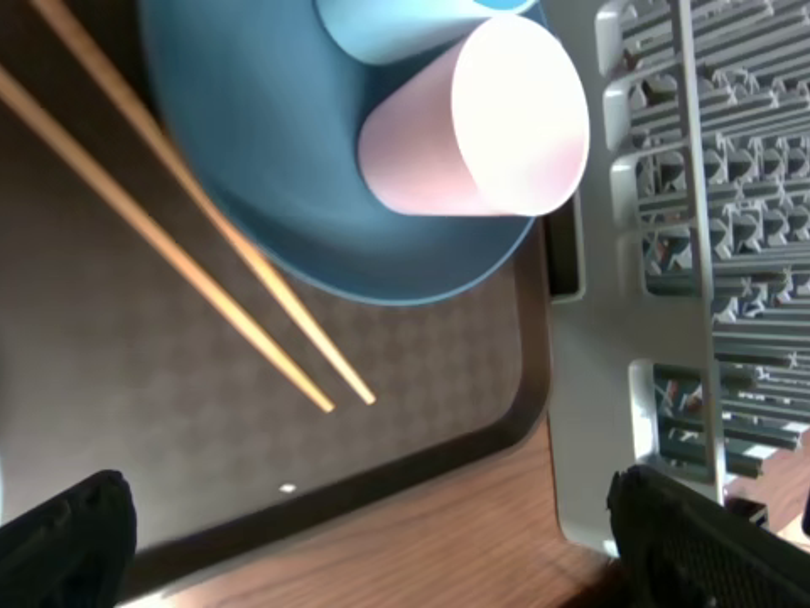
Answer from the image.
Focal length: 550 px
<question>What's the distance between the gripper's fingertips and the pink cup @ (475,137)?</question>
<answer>5.7 in</answer>
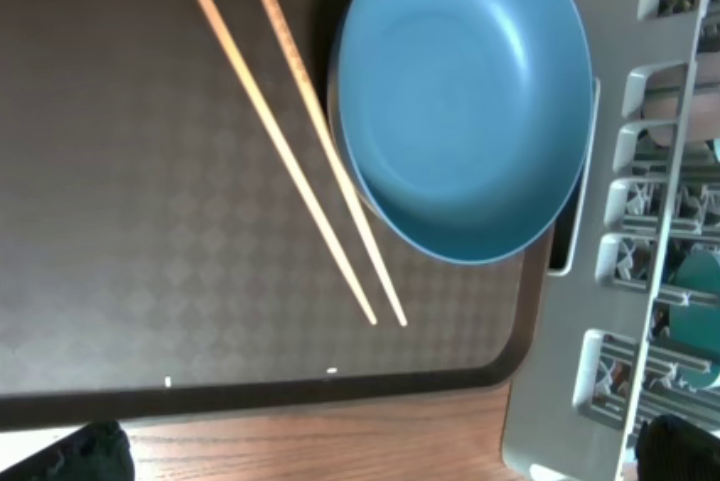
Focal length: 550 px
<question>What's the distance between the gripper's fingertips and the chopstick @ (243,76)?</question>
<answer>9.9 in</answer>
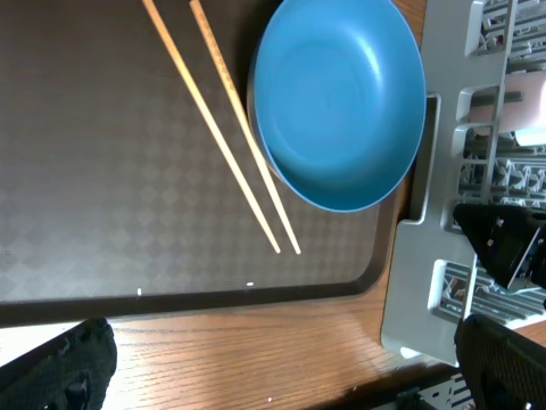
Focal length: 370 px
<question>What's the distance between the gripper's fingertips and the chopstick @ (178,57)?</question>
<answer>10.1 in</answer>
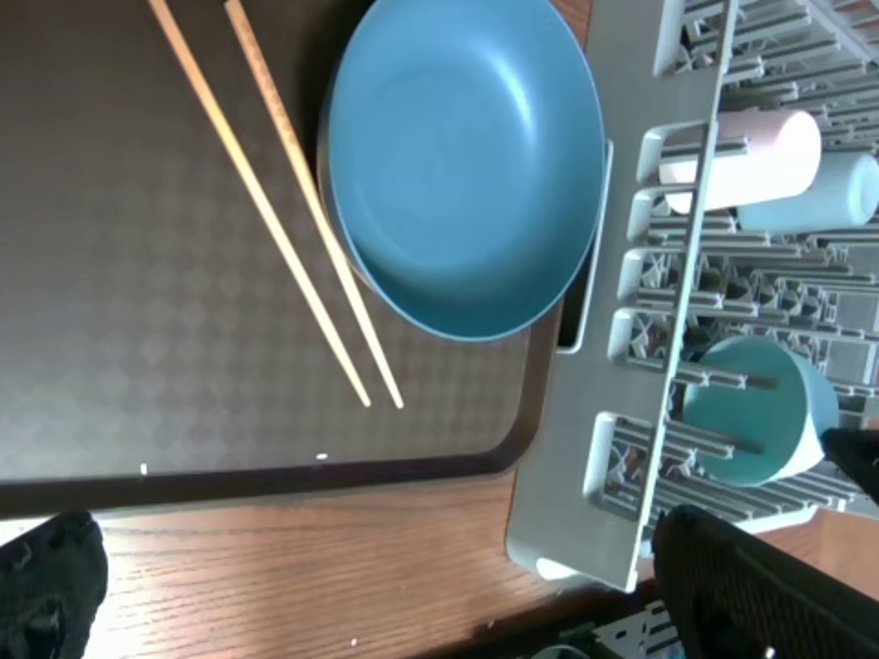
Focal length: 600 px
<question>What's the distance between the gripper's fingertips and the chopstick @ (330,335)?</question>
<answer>9.9 in</answer>
